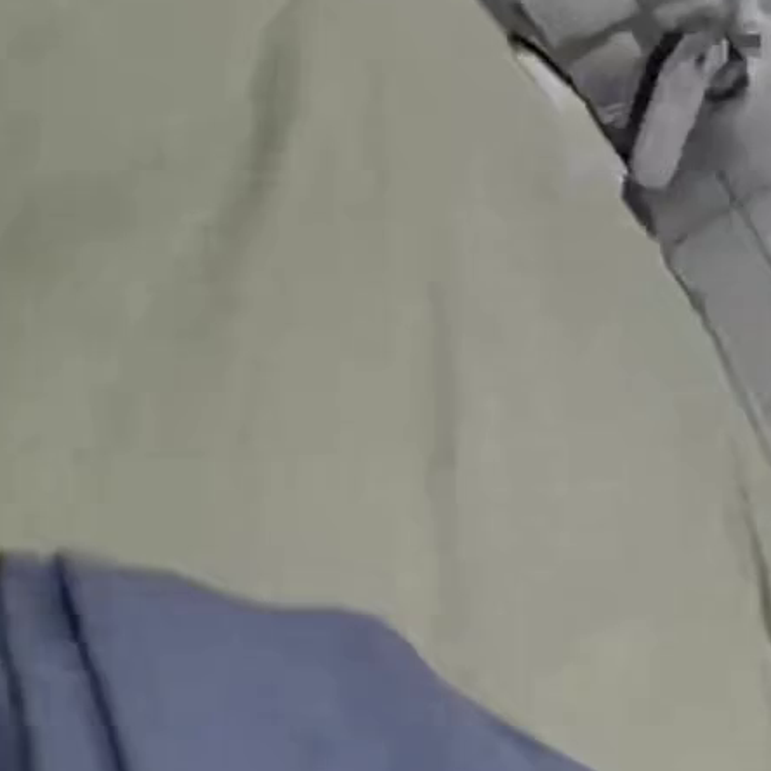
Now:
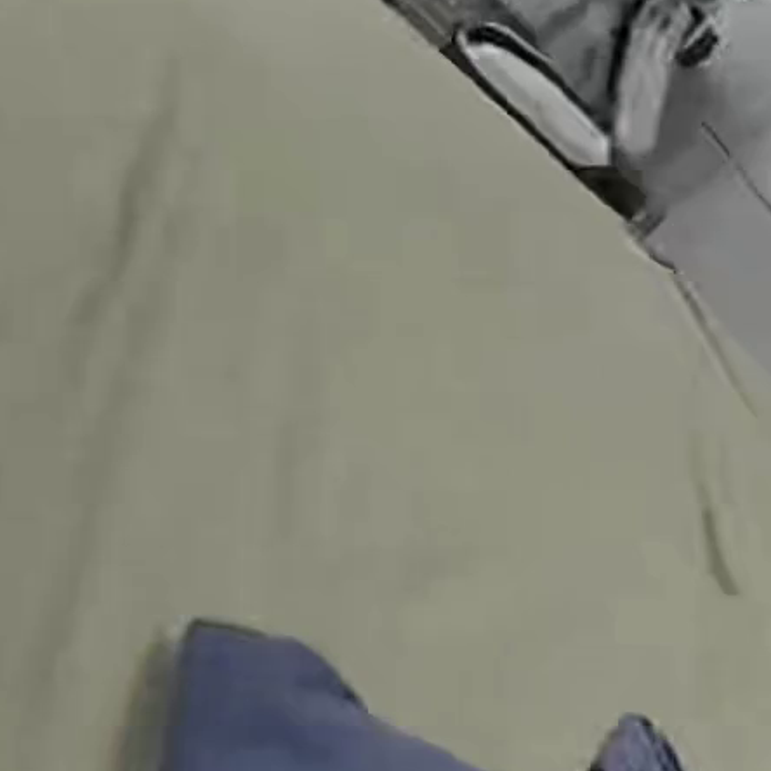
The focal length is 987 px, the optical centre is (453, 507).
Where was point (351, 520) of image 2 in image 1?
[509, 560]
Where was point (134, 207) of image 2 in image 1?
[273, 123]
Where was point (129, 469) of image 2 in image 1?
[286, 464]
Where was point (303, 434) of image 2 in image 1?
[456, 443]
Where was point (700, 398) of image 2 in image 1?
[740, 450]
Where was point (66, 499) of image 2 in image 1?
[216, 498]
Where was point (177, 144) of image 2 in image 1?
[310, 66]
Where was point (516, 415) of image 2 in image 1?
[621, 448]
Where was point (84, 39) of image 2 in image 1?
out of view
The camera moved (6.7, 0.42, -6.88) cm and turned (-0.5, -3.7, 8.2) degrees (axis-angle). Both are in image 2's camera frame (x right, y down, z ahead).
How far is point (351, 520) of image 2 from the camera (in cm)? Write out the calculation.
Same point in image 1: (509, 560)
Lens distortion: small
With the camera's turn undone = (509, 560) rotated by (0.5, 3.7, -8.2) degrees = (579, 539)
Shift in x = 579 - 351 = 228 px
Pixels from centre = 579 - 453 = 126 px
Depth = (focal length * move right - pixels from centre * move ahead) / shift = (987 * 6.7 - 126 * (-6.88)) / 228 = (6612.9 - (-866.88)) / 228 = 7479.78 / 228 = 32.8 cm
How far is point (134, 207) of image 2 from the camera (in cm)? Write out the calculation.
Same point in image 1: (273, 123)
Lens distortion: too large to triangulate
Estimated depth ~ 34.2 cm
